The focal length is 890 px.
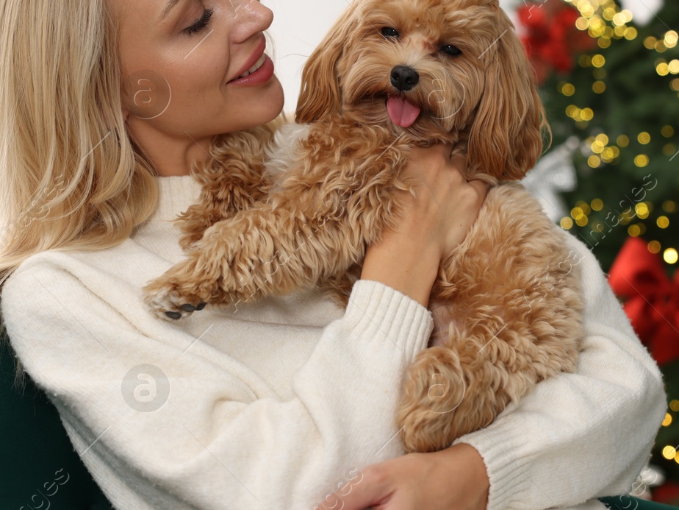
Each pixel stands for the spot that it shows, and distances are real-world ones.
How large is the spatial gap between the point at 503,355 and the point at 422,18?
0.66 m

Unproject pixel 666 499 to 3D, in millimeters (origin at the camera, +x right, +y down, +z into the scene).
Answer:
(1152, 860, 3215)

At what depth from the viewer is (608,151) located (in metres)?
3.14

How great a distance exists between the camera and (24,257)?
1674mm

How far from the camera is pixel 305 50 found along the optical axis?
4342 millimetres

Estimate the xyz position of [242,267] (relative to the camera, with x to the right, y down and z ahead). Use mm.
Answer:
(-179, 23, 1619)

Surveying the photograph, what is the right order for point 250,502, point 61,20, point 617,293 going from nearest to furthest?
point 250,502 → point 61,20 → point 617,293

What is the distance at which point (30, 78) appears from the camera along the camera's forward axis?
1.67 meters

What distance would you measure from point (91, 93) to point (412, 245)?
685 mm

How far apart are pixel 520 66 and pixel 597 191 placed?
145 centimetres

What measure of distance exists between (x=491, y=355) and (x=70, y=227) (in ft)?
2.70

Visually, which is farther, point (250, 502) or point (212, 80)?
point (212, 80)

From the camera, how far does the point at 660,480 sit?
10.8 feet

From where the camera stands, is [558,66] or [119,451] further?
[558,66]

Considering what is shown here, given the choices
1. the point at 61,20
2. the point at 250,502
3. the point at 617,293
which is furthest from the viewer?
the point at 617,293

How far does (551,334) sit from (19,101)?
3.63 ft

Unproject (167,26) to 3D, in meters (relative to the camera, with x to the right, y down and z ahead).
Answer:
(-0.32, -0.43, 1.65)

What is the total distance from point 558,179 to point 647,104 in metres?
0.81

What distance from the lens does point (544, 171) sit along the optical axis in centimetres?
337

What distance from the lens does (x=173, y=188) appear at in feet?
5.96

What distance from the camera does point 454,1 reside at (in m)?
1.74

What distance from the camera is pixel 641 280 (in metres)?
3.08
